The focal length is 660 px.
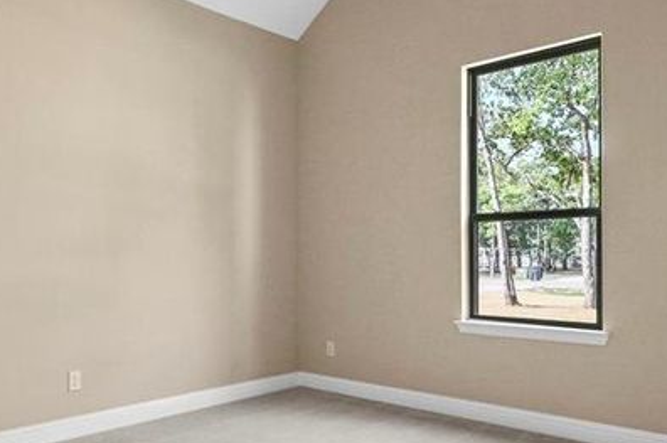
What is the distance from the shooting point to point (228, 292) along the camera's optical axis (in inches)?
190

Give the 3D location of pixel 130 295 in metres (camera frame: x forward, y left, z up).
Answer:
(4.13, 1.32, -0.48)

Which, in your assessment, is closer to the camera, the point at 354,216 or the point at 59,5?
the point at 59,5

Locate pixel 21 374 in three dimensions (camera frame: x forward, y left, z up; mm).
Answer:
(3505, 1760, -861)

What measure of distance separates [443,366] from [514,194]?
1.22m

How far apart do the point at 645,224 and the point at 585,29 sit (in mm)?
1168

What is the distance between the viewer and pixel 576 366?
157 inches

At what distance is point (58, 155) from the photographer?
376 centimetres

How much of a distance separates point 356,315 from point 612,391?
1.83m

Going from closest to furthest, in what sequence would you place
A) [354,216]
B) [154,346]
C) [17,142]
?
[17,142], [154,346], [354,216]

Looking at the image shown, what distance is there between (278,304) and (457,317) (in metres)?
1.47

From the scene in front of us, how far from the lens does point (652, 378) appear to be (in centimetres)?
374

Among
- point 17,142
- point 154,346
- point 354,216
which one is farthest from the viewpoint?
point 354,216

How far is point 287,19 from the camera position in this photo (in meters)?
5.25

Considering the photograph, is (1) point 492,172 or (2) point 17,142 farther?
(1) point 492,172

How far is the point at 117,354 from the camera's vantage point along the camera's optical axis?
13.2ft

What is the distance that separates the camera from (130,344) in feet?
13.5

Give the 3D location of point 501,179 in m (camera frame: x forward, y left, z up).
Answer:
(4.47, -1.06, 0.26)

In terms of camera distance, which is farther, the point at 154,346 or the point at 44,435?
the point at 154,346

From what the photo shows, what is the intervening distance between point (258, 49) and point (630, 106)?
2.64m

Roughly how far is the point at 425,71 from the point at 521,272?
1.51 m

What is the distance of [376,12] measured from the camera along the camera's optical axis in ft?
16.4

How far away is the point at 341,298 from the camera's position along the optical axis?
5.11 m
